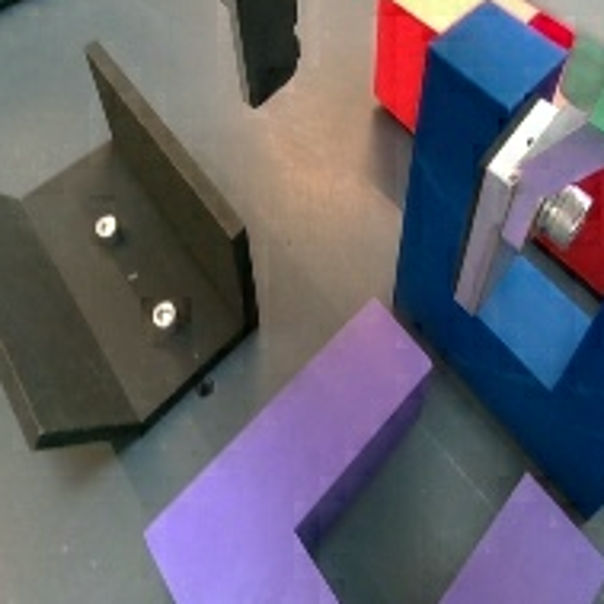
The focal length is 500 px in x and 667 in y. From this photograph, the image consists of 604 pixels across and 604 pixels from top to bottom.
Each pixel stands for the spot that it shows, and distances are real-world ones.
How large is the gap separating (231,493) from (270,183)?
0.136 meters

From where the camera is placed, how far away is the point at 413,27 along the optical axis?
235mm

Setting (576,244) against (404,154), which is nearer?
(576,244)

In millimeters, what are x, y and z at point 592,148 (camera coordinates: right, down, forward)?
(57, -22, 92)

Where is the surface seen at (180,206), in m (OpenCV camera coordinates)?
(-0.051, -0.031, 0.215)

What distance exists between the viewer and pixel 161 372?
0.207 m

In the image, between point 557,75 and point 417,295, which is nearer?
point 557,75

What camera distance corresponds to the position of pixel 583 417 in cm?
15.6

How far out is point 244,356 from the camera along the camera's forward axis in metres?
0.216

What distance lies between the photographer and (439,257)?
182 millimetres

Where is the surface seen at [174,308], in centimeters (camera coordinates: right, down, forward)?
(-5.3, 0.2, 21.3)

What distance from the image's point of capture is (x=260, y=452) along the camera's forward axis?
0.543 ft

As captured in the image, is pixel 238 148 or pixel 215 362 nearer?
pixel 215 362

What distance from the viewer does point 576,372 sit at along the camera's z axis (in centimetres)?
15.0

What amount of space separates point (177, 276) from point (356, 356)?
93mm

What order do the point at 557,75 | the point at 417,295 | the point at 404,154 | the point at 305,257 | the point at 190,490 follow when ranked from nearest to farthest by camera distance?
1. the point at 557,75
2. the point at 190,490
3. the point at 417,295
4. the point at 305,257
5. the point at 404,154

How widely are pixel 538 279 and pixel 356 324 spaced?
71mm

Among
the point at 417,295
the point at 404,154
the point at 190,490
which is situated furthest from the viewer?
the point at 404,154

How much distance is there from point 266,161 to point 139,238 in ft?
0.239

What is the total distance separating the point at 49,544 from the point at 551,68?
0.671 feet

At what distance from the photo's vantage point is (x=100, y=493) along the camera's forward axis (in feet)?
0.634

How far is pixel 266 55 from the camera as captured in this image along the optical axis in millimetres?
177
